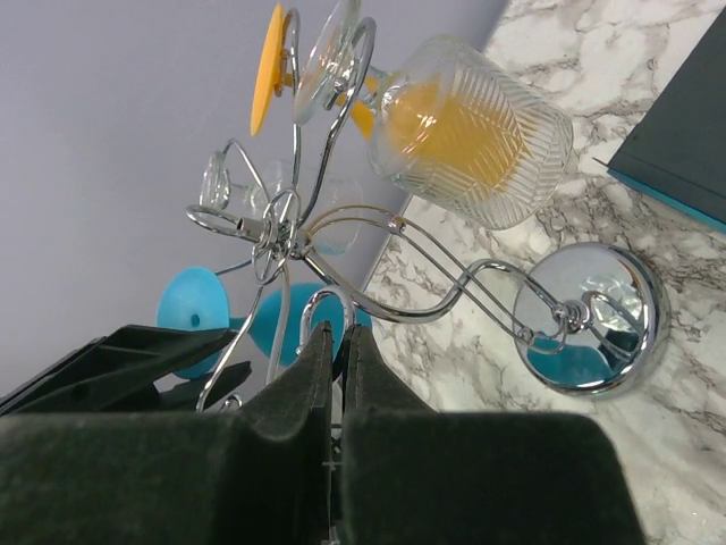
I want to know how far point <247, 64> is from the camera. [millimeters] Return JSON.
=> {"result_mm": 563}
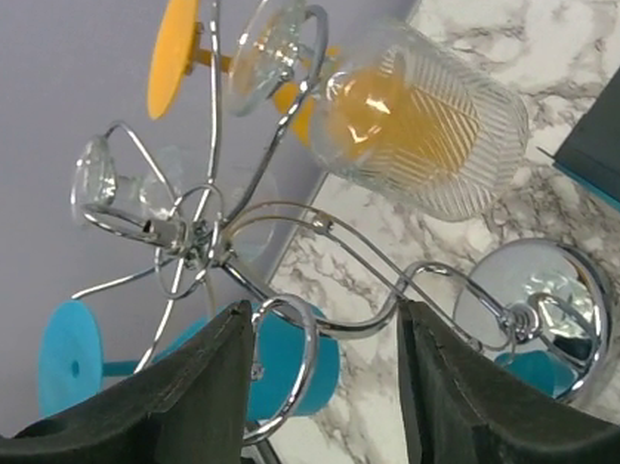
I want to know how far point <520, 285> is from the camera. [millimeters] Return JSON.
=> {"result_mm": 468}
